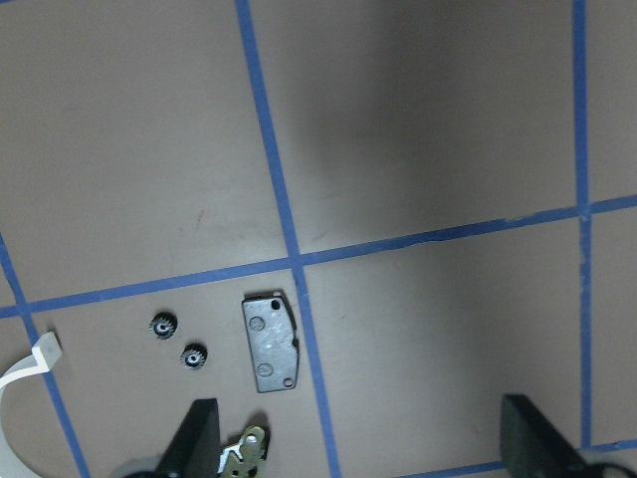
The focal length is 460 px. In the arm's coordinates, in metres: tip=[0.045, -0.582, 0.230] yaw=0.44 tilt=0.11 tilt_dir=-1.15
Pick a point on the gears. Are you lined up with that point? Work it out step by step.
Gears: pixel (162, 324)
Where the gripper would land: (338, 248)
Error right in the picture ≈ -0.152 m
Error up in the picture ≈ -0.063 m
Picture right, in the arm's axes = (cos(yaw), sin(yaw)) = (cos(0.44), sin(0.44)) = (0.905, 0.426)
Picture up, in the arm's axes = (-sin(yaw), cos(yaw)) = (-0.426, 0.905)
Move = error right × picture right + error up × picture up = -0.152 × (0.905, 0.426) + (-0.063) × (-0.426, 0.905) = (-0.111, -0.122) m
New position = tip + move = (0.045, -0.582) + (-0.111, -0.122) = (-0.066, -0.704) m
Length of the move = √((-0.111)² + (-0.122)²) = 0.165 m
Lined up (within 0.02 m)? 0.165 ≥ 0.02, so no
